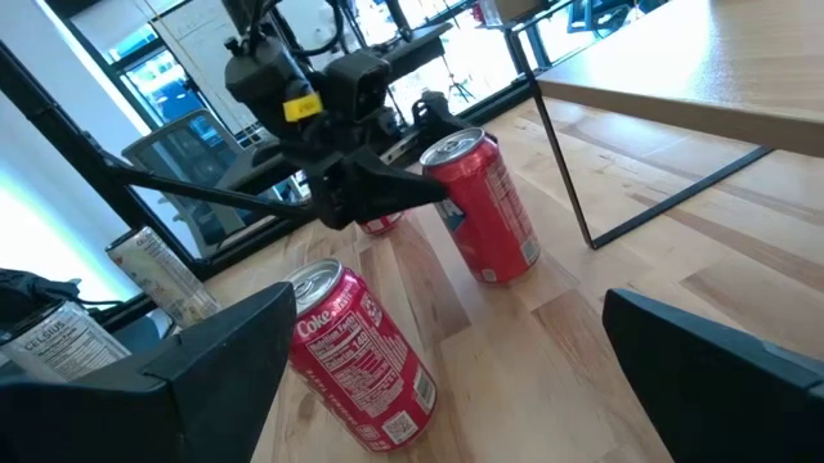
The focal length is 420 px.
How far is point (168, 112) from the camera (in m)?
3.34
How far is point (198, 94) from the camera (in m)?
3.22
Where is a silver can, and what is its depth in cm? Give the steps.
Location: (142, 255)
Opposite edges: (147, 294), (180, 261)
Span in the image = sqrt((180 - 147)^2 + (294 - 261)^2) = 47 px
Actual span: about 5.9 cm
Depth = focal length * actual span / span in the image = 420 * 5.9 / 47 = 52.7 cm
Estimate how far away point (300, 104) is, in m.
0.36
